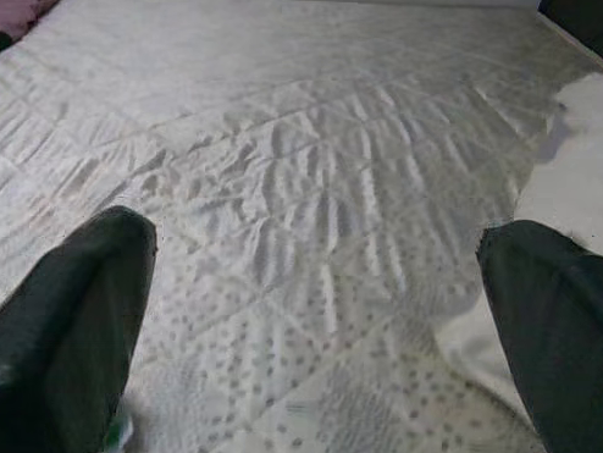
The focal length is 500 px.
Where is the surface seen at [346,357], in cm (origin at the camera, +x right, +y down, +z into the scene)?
(4.1, 12.3, 47.5)

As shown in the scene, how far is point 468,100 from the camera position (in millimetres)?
941

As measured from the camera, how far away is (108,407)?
0.08 m

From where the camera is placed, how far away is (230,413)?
42.3cm

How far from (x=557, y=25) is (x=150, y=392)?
133.8 centimetres

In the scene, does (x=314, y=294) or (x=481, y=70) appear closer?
(x=314, y=294)

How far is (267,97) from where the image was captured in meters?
0.90

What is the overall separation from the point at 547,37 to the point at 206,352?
3.955 ft

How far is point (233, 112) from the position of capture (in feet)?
2.77

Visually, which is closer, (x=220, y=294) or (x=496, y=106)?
(x=220, y=294)

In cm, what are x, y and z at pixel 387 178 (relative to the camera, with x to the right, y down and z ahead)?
(12.2, -6.8, 71.8)

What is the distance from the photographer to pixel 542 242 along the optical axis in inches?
3.47

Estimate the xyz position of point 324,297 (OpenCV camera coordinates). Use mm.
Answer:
(23, 75, 532)

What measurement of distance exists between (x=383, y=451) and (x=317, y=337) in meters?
0.12

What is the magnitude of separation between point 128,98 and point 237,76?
0.710ft

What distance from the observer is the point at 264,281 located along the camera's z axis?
21.39 inches

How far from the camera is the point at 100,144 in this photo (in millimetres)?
744

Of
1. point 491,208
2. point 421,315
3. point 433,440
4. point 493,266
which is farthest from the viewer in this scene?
point 491,208

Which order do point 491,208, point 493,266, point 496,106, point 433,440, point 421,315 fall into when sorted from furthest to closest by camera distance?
1. point 496,106
2. point 491,208
3. point 421,315
4. point 433,440
5. point 493,266

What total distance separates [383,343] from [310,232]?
0.581ft

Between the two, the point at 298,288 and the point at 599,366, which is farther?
the point at 298,288

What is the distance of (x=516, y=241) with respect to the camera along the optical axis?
0.09 meters

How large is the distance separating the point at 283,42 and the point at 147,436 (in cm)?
94.6
